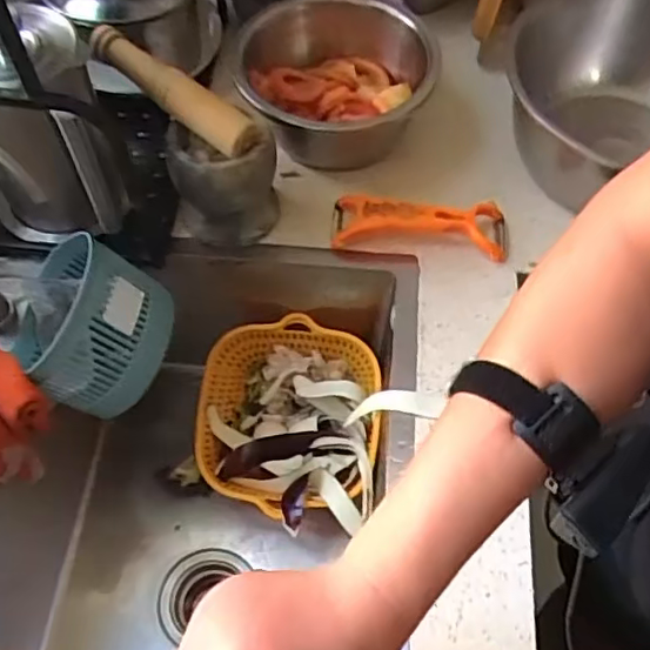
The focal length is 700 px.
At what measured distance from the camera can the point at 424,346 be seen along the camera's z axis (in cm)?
67.1

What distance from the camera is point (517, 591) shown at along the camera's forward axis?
0.535 meters

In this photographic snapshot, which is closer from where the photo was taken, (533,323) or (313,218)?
(533,323)

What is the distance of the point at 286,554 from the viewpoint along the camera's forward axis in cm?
77.8

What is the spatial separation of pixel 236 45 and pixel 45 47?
240 millimetres

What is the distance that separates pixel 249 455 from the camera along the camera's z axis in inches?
29.84

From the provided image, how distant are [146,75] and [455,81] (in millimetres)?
385

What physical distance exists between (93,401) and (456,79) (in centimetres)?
55.9

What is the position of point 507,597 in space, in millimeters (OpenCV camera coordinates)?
(145, 217, 533)

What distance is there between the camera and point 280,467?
0.779 metres

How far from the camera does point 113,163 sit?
63.0cm

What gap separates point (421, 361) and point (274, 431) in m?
0.216

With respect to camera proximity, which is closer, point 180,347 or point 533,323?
point 533,323

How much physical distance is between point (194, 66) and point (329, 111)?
167 mm

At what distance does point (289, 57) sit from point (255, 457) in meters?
0.451

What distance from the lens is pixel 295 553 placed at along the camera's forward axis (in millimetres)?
782

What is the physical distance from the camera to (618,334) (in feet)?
1.141

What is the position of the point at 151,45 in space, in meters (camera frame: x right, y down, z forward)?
(-0.186, -0.296, 0.786)

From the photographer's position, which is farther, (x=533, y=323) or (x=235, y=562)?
(x=235, y=562)

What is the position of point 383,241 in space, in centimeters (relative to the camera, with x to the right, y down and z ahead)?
(6.0, -8.3, 72.0)

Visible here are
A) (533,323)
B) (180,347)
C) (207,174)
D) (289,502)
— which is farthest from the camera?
(180,347)

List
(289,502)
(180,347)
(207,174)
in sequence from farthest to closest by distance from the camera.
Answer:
(180,347)
(289,502)
(207,174)

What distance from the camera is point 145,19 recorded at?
0.755 m
